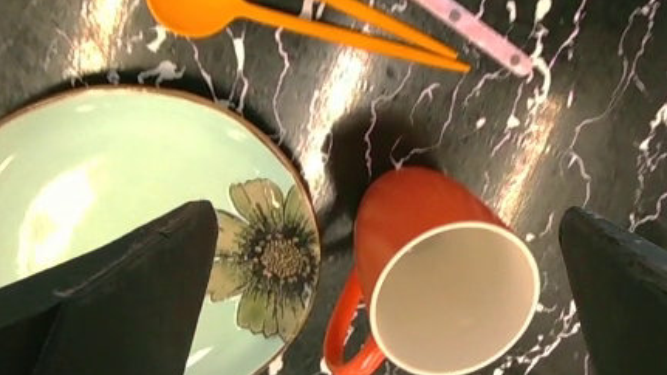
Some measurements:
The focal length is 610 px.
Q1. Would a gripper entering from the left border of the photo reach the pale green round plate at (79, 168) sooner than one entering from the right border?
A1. Yes.

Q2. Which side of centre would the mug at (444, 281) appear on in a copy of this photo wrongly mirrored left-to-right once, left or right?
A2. Left.

